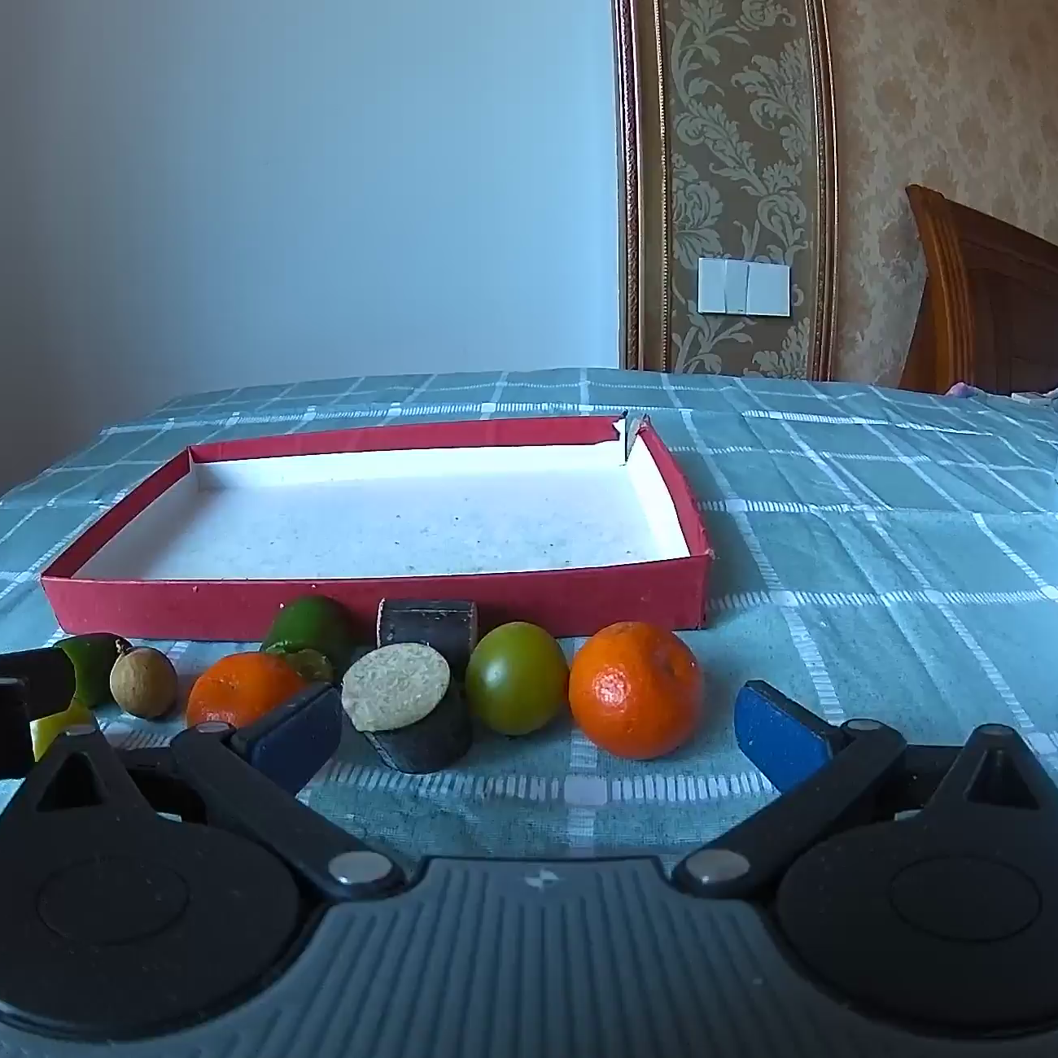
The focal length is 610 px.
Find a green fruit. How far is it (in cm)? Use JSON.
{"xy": [516, 677], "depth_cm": 18.7}
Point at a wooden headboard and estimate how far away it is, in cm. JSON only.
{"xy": [1004, 313], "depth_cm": 94.7}
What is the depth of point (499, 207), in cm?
82.1
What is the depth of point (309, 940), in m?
0.044
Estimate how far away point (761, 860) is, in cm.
5.6
